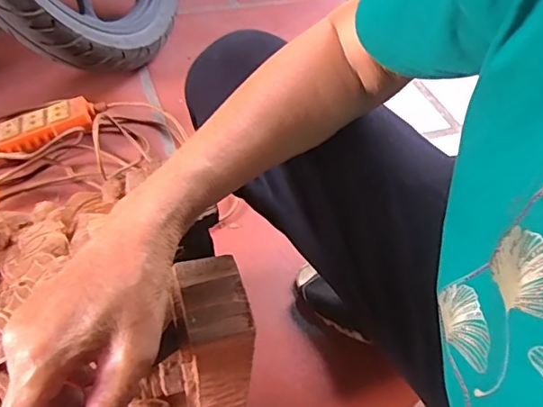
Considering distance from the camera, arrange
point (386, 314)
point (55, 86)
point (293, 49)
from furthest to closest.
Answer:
point (55, 86)
point (386, 314)
point (293, 49)

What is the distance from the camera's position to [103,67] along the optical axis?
871mm

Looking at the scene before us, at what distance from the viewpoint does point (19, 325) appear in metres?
0.250

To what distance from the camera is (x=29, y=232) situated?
406mm

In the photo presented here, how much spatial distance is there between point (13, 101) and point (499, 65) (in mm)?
857

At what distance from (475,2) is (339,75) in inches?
4.49

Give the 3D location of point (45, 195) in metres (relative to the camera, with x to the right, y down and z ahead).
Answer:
(-0.340, -0.012, 0.768)

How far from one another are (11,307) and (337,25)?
0.307m

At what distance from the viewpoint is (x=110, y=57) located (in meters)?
0.859

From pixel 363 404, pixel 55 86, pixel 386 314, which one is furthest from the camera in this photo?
pixel 55 86

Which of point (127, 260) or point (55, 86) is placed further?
point (55, 86)

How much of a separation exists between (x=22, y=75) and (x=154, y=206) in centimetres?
78.7

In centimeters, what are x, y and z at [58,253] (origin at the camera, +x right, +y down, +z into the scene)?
(-16.0, 3.8, 38.3)

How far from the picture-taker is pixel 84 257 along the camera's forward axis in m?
0.274

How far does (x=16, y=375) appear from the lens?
241 mm

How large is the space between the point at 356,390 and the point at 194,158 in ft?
1.363

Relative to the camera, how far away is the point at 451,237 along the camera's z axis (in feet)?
1.137

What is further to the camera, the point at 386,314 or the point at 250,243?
the point at 250,243

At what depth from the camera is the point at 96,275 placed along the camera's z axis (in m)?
0.262

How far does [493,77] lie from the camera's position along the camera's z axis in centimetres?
27.2

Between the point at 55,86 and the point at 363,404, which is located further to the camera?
the point at 55,86

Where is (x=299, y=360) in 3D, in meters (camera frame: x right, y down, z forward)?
(0.034, 0.193, 0.631)

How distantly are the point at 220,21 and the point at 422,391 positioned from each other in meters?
0.974
